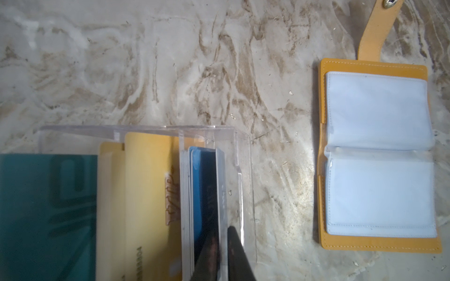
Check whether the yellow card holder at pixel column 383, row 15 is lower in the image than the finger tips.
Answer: no
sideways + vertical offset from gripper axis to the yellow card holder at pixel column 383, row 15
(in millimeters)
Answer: right 142, then up 122
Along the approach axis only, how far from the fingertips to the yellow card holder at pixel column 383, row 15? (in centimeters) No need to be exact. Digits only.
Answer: 11
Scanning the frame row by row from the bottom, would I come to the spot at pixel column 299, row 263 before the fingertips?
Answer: yes
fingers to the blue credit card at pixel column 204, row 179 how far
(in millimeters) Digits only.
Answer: 34
